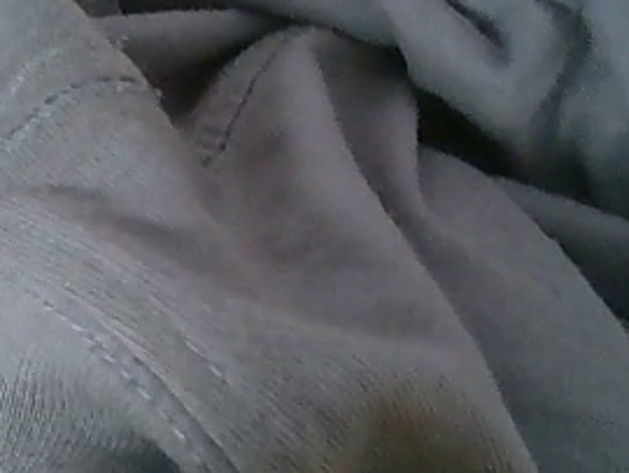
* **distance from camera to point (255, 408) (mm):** 81
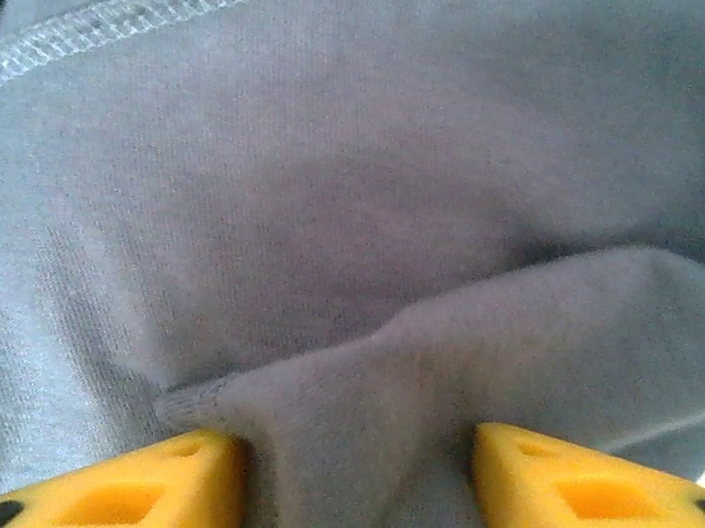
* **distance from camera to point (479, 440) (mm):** 91
